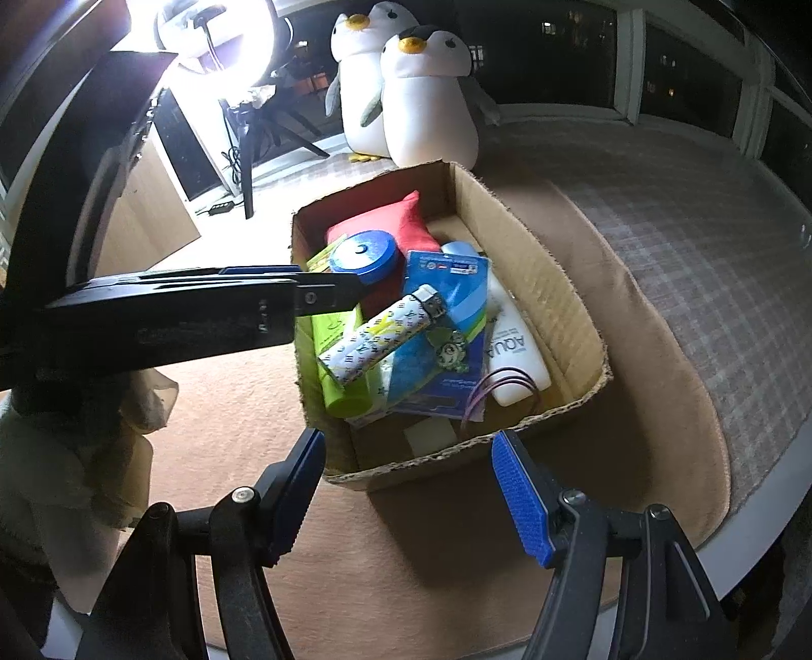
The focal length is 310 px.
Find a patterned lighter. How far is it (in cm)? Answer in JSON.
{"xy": [383, 339], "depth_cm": 16.9}
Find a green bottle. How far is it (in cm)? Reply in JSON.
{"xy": [345, 399], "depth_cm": 16.5}
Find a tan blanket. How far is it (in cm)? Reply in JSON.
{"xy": [457, 532], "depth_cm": 17.1}
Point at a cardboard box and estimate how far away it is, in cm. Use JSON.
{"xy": [553, 300], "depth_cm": 19.3}
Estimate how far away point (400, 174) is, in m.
0.27
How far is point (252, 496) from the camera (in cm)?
7.1
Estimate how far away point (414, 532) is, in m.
0.17
